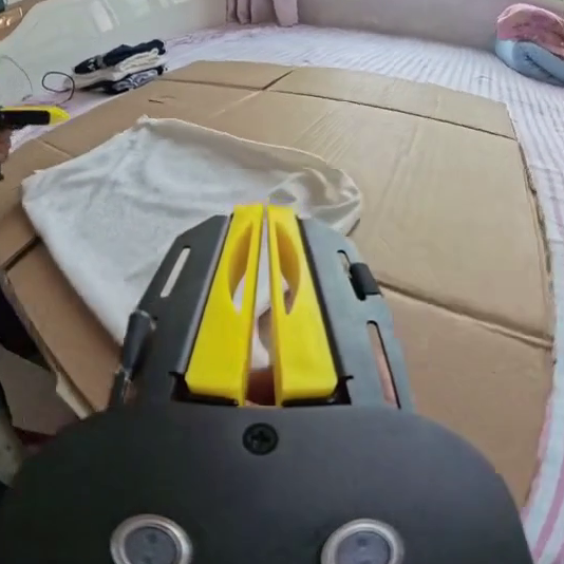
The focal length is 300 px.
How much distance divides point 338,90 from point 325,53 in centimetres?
73.8

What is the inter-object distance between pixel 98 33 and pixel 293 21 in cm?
162.3

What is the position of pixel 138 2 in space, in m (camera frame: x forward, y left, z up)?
(1.277, 1.015, 1.908)

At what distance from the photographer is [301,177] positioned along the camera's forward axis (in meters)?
0.51

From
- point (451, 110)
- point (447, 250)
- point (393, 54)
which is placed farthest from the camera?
point (393, 54)

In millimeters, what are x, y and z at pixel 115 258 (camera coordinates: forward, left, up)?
(429, 267, 28)

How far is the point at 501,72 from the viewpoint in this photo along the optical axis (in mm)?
1089

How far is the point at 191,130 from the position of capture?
1.992 feet

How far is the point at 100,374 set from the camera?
32.6cm

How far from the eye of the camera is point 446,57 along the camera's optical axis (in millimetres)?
1217

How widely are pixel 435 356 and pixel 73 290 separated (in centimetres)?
51.6

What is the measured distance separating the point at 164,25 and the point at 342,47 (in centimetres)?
140.8

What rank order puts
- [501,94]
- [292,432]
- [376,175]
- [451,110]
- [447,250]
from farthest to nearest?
[501,94], [451,110], [376,175], [447,250], [292,432]

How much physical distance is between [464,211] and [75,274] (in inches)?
26.40

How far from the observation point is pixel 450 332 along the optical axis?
0.34 metres

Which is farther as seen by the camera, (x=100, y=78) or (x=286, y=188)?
(x=100, y=78)

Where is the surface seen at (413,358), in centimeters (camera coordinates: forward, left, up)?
(33.0, -15.3, -9.4)

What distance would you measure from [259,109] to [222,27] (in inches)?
78.48

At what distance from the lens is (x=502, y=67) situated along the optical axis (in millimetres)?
1166

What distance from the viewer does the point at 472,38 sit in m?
1.45

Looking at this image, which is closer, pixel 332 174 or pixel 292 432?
pixel 292 432

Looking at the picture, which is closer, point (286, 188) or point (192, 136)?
point (286, 188)

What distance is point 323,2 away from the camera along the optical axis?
1.71 meters
